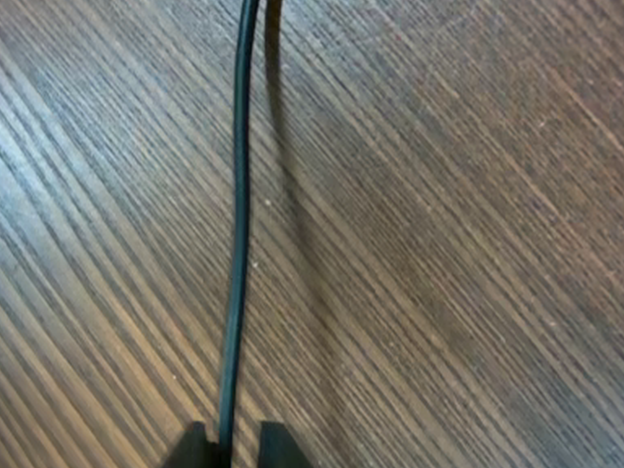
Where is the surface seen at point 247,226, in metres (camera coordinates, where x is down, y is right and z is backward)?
(-0.002, -0.016, -0.124)

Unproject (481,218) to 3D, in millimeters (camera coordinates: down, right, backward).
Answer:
(-3, 34, -113)

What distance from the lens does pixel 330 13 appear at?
114 mm

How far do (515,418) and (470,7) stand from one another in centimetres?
8.4

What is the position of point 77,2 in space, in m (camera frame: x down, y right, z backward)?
(-0.058, -0.059, -0.127)

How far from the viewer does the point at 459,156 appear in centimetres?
11.2

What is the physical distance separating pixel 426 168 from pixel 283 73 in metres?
0.037

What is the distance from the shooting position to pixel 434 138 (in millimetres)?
113

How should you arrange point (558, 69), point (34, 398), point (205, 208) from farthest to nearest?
point (34, 398)
point (205, 208)
point (558, 69)

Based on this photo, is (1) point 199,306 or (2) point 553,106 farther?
(1) point 199,306

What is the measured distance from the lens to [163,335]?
13.4cm

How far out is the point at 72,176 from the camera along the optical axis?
0.134 m

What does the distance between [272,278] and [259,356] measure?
2.0 centimetres

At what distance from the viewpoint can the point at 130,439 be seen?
141mm

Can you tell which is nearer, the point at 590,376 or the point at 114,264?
the point at 590,376

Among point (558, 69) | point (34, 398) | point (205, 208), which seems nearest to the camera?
point (558, 69)

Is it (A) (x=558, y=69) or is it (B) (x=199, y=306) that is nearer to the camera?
(A) (x=558, y=69)

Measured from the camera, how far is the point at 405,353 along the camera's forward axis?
4.72 inches

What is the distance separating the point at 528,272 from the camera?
0.112 metres

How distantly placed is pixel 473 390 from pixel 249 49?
89 mm

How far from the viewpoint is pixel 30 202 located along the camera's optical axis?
139 millimetres

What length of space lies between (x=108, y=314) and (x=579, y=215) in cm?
11.3
